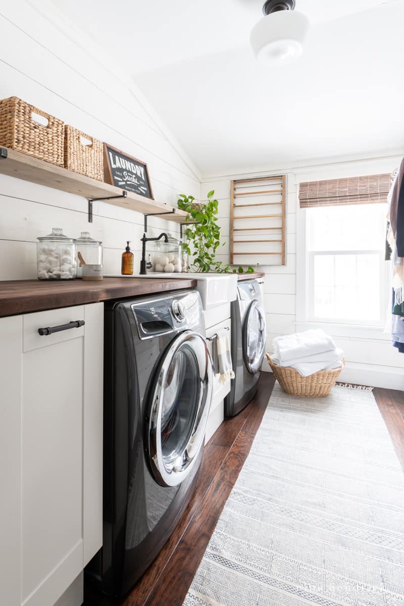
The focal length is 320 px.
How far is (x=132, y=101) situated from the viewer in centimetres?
224

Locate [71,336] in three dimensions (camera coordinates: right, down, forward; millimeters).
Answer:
(-333, 85, 826)

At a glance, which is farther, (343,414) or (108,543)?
(343,414)

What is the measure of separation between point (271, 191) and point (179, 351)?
2516mm

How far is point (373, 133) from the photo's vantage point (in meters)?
2.64

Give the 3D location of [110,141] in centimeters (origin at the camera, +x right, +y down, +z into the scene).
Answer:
(-58, -102, 205)

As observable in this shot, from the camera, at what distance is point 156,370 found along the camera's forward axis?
1029mm

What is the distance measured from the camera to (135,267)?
7.69ft

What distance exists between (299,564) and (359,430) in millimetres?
1197

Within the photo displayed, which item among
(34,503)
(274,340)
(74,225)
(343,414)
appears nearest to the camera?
(34,503)

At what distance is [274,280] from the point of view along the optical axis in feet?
10.8

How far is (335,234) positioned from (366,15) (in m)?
1.71

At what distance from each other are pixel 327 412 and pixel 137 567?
1771 millimetres

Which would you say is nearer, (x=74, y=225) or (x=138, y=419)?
(x=138, y=419)

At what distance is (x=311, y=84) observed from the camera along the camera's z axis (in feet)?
7.23

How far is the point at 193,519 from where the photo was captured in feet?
4.43

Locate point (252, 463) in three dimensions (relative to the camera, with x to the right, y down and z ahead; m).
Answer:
(0.27, 0.87, 1.75)

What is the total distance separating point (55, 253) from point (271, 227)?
2.32 metres

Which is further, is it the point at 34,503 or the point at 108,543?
the point at 108,543

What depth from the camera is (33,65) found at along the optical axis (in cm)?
150

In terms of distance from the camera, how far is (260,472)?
167 cm

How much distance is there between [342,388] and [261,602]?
2.18 meters

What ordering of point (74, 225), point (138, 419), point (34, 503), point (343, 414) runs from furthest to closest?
point (343, 414) > point (74, 225) > point (138, 419) > point (34, 503)
